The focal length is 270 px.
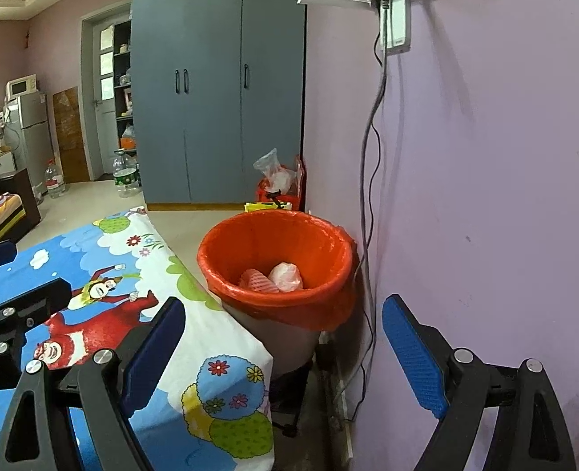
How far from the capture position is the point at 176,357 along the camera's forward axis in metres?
0.30

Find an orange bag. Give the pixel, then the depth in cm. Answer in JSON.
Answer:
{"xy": [278, 263], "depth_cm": 61.8}

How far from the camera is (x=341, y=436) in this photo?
47.1cm

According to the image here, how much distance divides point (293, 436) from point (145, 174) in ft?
6.24

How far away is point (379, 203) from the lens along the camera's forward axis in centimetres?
37.9

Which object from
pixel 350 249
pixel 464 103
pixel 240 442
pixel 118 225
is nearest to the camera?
pixel 464 103

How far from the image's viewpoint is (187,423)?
24.7 centimetres

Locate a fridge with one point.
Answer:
(27,134)

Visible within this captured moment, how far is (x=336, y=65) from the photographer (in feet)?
2.05

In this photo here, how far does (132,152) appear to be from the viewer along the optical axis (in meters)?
2.22

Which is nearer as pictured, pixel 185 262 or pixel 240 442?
pixel 240 442

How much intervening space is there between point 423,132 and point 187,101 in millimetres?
1743

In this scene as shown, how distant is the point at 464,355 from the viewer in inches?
2.73

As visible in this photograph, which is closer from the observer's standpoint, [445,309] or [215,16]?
[445,309]

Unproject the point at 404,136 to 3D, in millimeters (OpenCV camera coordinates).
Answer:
(134, -115, 285)

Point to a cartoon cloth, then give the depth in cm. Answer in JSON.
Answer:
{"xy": [211, 374], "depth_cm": 28.8}

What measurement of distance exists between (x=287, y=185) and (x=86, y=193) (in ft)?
7.50

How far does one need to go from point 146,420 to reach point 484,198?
15.01 inches

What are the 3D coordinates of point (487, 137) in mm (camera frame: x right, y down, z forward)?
(139, -67, 146)

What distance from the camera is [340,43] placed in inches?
21.70
